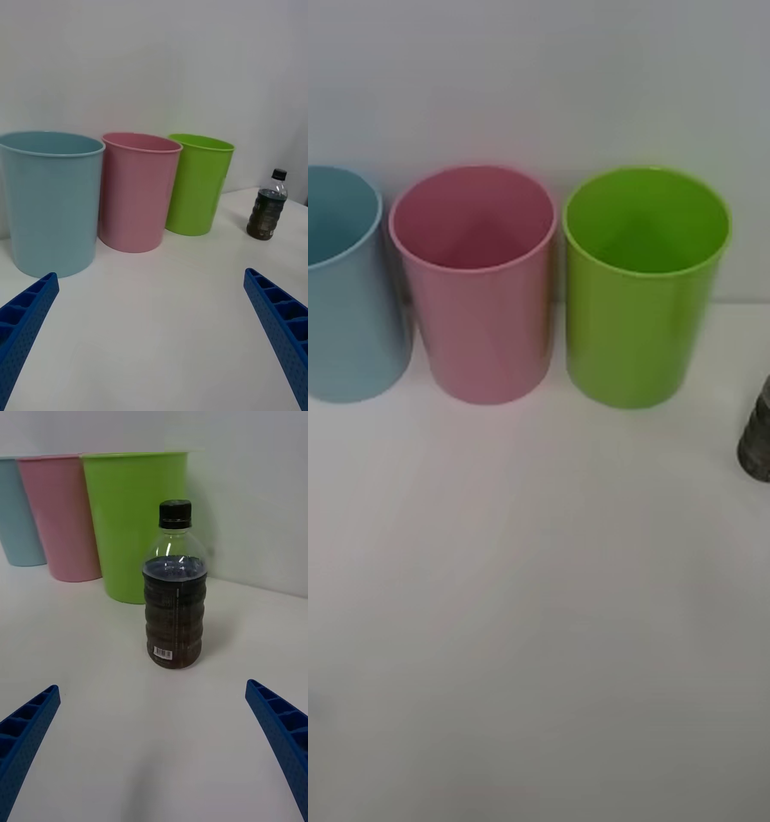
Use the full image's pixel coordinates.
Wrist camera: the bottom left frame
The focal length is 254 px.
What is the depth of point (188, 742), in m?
0.23
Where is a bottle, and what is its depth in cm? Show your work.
Location: (174, 587)
Endpoints: (143, 584), (205, 584)
Size in the image = 205 - 143 = 62 px
Real size ≈ 6.3 cm
Distance = focal length × real size / size in the image = 254 × 6.3 / 62 = 25.8 cm
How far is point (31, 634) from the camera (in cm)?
37.6
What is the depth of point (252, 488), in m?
0.40
